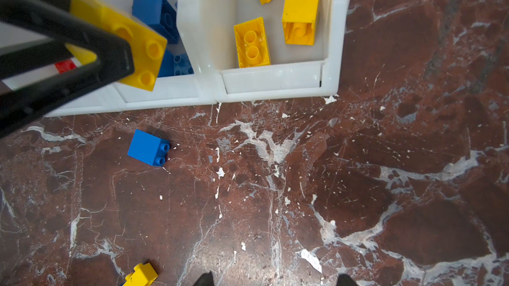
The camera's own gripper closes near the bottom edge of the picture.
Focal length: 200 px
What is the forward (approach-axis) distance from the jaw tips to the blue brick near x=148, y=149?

Around 6.2 inches

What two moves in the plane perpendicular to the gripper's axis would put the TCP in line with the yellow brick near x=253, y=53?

Left by 0.7 inches; up by 3.8 inches

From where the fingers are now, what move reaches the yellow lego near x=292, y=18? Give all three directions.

Right by 0.8 inches; up by 4.9 inches; forward by 6.4 inches

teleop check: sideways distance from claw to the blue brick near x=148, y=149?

Left by 5.6 inches

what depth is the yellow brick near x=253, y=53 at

Around 8.1 inches

